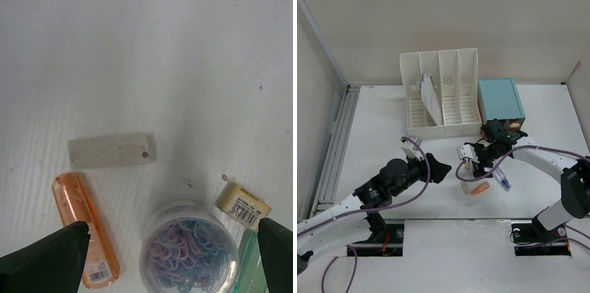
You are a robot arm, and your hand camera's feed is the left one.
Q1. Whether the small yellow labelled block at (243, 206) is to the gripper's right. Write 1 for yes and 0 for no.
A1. 1

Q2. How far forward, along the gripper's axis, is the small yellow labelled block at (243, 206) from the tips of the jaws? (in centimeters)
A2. 5.0 cm.

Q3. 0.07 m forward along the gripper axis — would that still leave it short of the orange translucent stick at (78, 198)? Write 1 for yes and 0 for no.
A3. 0

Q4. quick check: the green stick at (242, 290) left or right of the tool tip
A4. Right.

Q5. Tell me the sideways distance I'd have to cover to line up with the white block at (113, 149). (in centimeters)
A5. 4.2 cm to the left.

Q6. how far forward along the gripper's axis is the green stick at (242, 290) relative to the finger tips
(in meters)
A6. 0.008 m.

